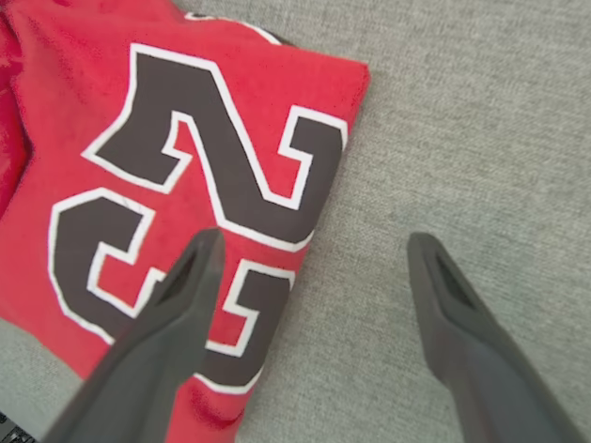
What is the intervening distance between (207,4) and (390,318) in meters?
0.13

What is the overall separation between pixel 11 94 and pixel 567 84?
6.93 inches

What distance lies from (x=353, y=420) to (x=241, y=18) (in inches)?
5.58

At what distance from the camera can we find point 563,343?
0.418 ft

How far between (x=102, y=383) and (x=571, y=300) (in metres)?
0.12

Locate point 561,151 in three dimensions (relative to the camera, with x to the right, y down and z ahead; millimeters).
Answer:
(72, -19, 123)

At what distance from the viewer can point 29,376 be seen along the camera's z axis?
0.23 meters

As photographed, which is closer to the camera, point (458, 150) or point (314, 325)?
point (458, 150)

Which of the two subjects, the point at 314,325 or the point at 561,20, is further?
the point at 314,325

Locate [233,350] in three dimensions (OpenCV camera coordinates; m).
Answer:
(-0.019, 0.039, 0.141)

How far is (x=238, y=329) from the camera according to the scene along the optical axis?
139 mm

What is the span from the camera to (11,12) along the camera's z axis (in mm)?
159

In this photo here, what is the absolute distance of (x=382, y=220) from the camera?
14.4 cm

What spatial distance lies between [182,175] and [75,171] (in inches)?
1.50

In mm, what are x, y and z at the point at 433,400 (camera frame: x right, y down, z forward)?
(42, 55, 144)

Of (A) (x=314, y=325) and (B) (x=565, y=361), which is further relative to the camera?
(A) (x=314, y=325)

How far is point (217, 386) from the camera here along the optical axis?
0.14 meters

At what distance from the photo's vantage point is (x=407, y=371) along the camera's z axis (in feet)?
0.48

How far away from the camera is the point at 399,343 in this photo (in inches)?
5.74

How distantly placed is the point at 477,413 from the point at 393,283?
75 mm

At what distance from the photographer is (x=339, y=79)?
0.13 metres
